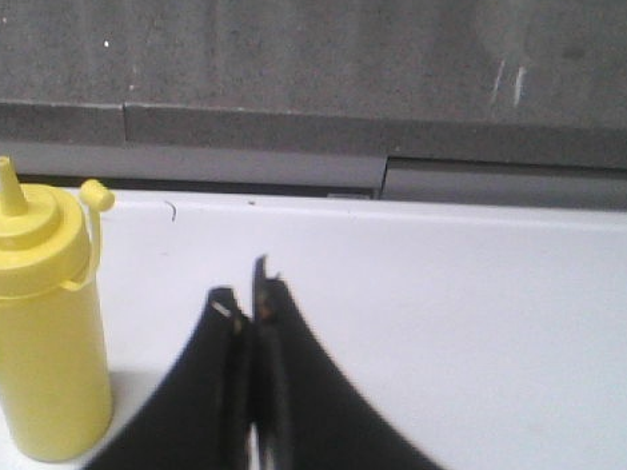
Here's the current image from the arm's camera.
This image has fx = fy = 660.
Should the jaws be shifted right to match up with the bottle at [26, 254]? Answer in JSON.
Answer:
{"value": false}
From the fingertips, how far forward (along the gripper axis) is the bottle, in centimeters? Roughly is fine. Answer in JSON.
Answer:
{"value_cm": 16}
